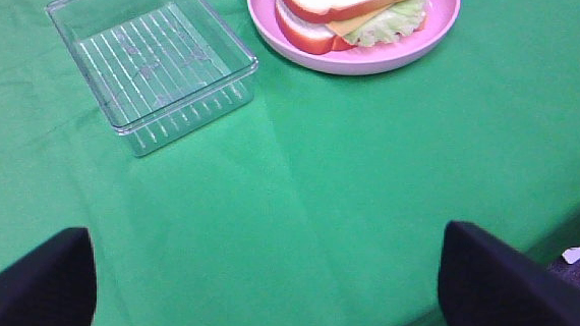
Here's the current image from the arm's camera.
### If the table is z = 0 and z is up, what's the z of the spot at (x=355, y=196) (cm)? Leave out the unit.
0.0

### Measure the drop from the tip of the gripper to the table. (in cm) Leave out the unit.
23.9

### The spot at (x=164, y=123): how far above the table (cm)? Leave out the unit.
2.7

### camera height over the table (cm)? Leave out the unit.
35.5

